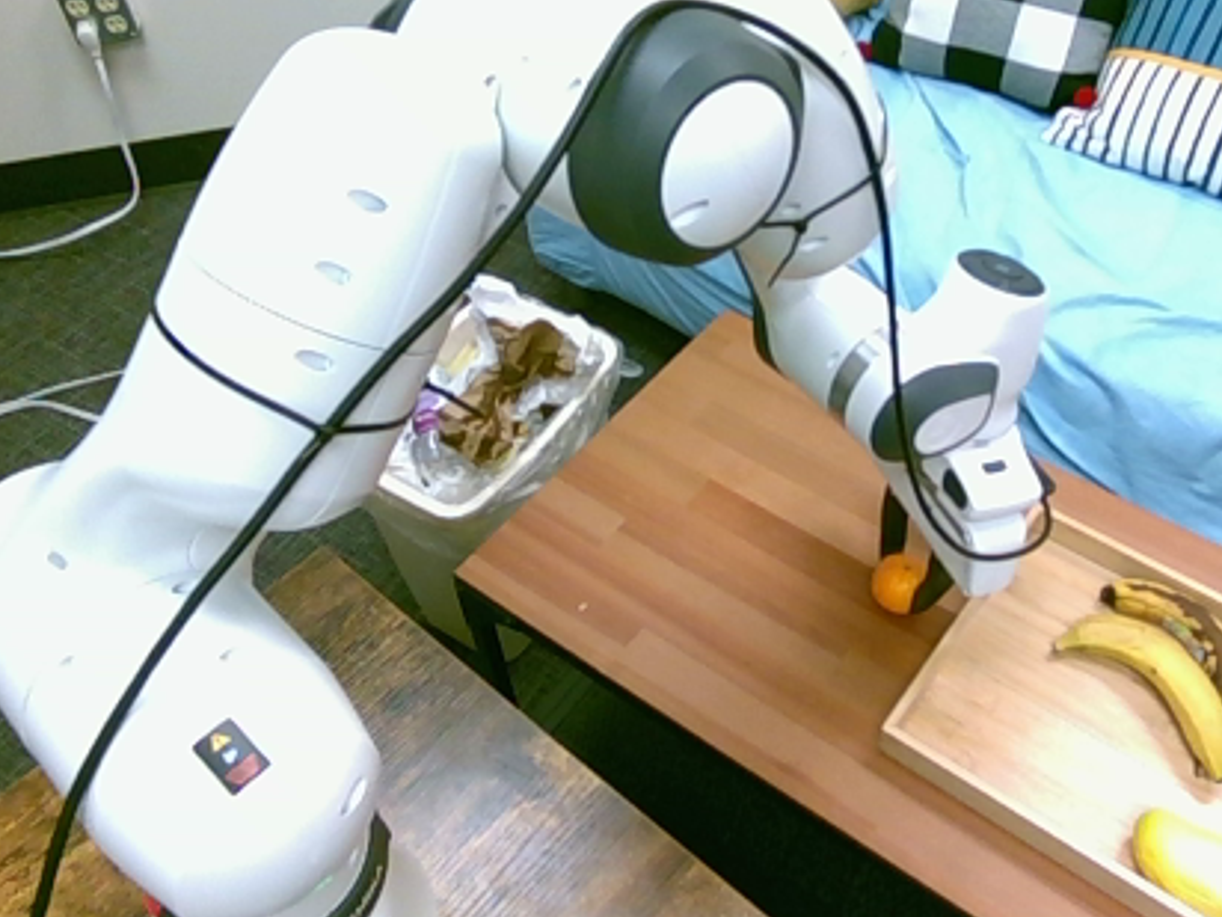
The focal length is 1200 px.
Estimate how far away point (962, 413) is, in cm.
84.2
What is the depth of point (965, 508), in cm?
92.2
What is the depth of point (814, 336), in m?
0.874
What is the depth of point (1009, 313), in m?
0.852
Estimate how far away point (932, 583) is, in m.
1.032
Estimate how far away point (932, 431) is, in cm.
83.4
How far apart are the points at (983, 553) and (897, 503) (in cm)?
14.7
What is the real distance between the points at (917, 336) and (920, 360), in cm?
2.2
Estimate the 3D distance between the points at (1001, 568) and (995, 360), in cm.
18.6
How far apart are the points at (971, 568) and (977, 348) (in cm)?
19.9
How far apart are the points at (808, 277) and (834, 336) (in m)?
0.204
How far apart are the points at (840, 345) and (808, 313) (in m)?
0.037
